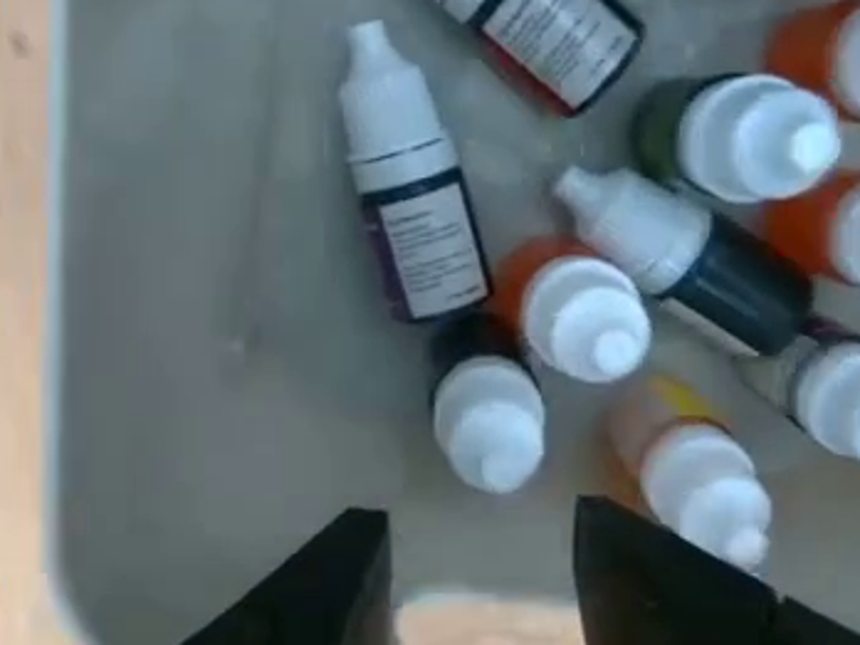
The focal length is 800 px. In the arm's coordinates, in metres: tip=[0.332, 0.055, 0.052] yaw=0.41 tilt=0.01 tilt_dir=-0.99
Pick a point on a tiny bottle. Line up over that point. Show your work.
Tiny bottle: pixel (703, 265)
Where the gripper would land: (476, 485)
Error right in the picture ≈ 0.037 m
Error up in the picture ≈ 0.029 m
Picture right, in the arm's axes = (cos(yaw), sin(yaw)) = (cos(0.41), sin(0.41)) = (0.917, 0.399)
Picture up, in the arm's axes = (-sin(yaw), cos(yaw)) = (-0.399, 0.917)
Move = error right × picture right + error up × picture up = 0.037 × (0.917, 0.399) + 0.029 × (-0.399, 0.917) = (0.022, 0.041) m
Target = tip + move = (0.332, 0.055) + (0.022, 0.041) = (0.354, 0.096) m
Length of the move = √(0.022² + 0.041²) = 0.047 m
Already lined up (within 0.02 m)? 0.047 ≥ 0.02, so no
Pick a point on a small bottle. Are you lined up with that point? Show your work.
Small bottle: pixel (416, 208)
Where the gripper would land: (476, 485)
Error right in the picture ≈ -0.010 m
Error up in the picture ≈ 0.038 m
Picture right, in the arm's axes = (cos(yaw), sin(yaw)) = (cos(0.41), sin(0.41)) = (0.917, 0.399)
Picture up, in the arm's axes = (-sin(yaw), cos(yaw)) = (-0.399, 0.917)
Move = error right × picture right + error up × picture up = -0.010 × (0.917, 0.399) + 0.038 × (-0.399, 0.917) = (-0.024, 0.031) m
Target = tip + move = (0.332, 0.055) + (-0.024, 0.031) = (0.308, 0.086) m
Length of the move = √((-0.024)² + 0.031²) = 0.039 m
Lined up (within 0.02 m)? 0.039 ≥ 0.02, so no
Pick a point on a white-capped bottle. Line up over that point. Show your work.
White-capped bottle: pixel (838, 384)
Where the gripper would land: (476, 485)
Error right in the picture ≈ 0.055 m
Error up in the picture ≈ 0.014 m
Picture right, in the arm's axes = (cos(yaw), sin(yaw)) = (cos(0.41), sin(0.41)) = (0.917, 0.399)
Picture up, in the arm's axes = (-sin(yaw), cos(yaw)) = (-0.399, 0.917)
Move = error right × picture right + error up × picture up = 0.055 × (0.917, 0.399) + 0.014 × (-0.399, 0.917) = (0.045, 0.035) m
Target = tip + move = (0.332, 0.055) + (0.045, 0.035) = (0.377, 0.090) m
Length of the move = √(0.045² + 0.035²) = 0.057 m
Already lined up (within 0.02 m)? 0.057 ≥ 0.02, so no
